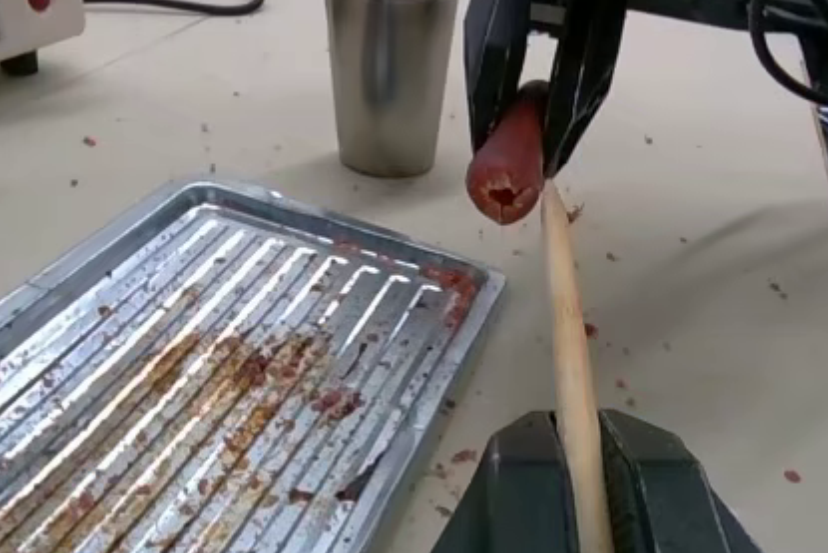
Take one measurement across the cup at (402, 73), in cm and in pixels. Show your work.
Actual span: about 5.3 cm
Edges: (329, 63), (445, 79)
Apparent span = sqrt((445 - 329)^2 + (79 - 63)^2) = 117 px
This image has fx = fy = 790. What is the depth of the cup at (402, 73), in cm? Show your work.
Distance from the camera = focal length * actual span / apparent span = 790 * 5.3 / 117 = 35.8 cm
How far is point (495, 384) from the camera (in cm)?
26.2
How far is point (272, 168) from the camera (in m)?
0.370
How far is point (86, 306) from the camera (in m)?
0.258
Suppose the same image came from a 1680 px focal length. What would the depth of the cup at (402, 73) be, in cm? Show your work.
Distance from the camera = focal length * actual span / apparent span = 1680 * 5.3 / 117 = 76.1 cm
